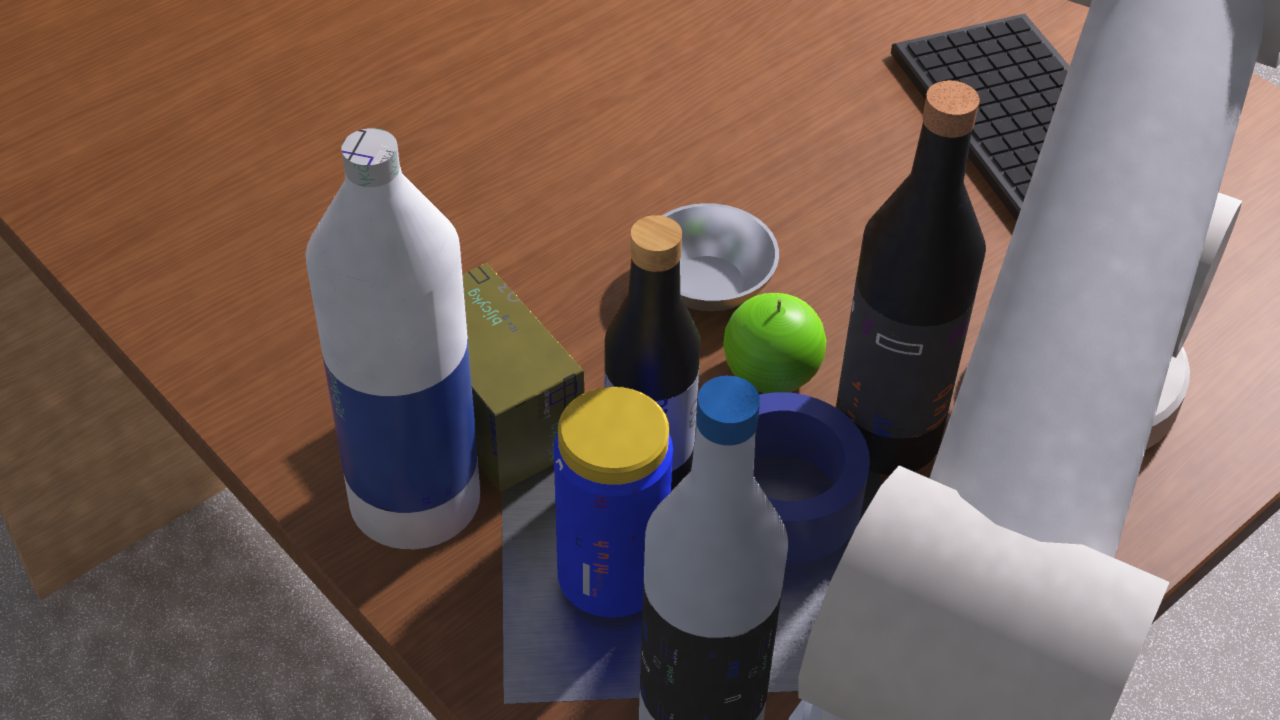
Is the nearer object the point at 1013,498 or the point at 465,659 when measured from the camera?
the point at 1013,498

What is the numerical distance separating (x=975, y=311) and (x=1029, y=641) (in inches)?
25.53

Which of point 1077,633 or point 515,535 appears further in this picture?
point 515,535

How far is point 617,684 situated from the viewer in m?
1.07

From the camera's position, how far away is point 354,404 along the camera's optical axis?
1.03 m

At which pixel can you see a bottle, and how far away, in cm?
(713,574), 88.3 cm

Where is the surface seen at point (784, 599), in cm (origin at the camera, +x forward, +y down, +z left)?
(111.3, 15.5, -9.3)

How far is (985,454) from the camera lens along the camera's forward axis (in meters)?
0.72

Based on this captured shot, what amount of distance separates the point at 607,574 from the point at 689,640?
145 millimetres

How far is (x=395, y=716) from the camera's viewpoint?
6.918 ft

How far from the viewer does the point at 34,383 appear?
1983 mm

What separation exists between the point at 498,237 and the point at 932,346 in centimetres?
39.2

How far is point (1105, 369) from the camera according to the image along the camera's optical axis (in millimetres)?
729

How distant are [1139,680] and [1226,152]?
1486 mm

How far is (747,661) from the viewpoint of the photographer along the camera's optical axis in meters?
0.94

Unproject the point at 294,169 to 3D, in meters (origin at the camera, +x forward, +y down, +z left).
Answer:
(1.378, -0.152, 0.276)

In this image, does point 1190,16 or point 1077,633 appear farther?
point 1190,16

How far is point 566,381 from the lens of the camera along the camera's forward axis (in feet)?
3.70
